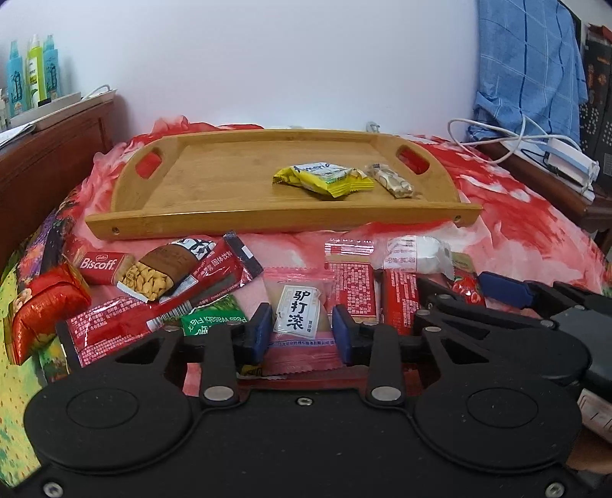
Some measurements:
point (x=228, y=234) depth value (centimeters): 20.0
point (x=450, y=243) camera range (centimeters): 23.5
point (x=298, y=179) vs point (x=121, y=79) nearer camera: point (x=298, y=179)
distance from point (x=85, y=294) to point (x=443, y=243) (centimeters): 28.1
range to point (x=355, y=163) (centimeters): 36.5
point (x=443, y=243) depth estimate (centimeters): 21.9
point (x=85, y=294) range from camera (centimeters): 15.6
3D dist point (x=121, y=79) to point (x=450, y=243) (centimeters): 75.9
